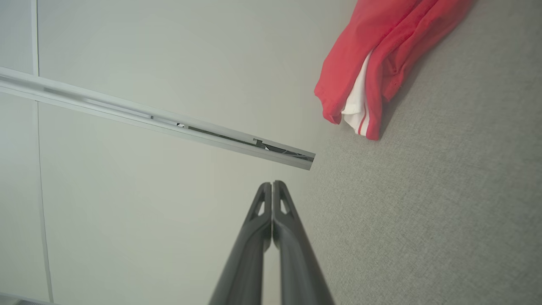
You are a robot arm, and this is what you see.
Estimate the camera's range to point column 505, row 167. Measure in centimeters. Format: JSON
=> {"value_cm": 12.9}
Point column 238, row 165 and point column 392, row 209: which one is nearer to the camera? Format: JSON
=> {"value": "point column 392, row 209"}
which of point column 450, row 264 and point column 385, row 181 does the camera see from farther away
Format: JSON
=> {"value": "point column 385, row 181"}
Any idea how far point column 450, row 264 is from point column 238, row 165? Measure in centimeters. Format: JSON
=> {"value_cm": 66.9}
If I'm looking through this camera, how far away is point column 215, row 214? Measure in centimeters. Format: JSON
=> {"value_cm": 83.1}
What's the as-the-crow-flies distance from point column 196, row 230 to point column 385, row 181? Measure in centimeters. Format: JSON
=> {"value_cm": 80.2}
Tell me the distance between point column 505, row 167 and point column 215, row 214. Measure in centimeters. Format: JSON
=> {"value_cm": 82.8}
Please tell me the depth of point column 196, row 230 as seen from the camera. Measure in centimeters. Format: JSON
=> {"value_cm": 84.6}
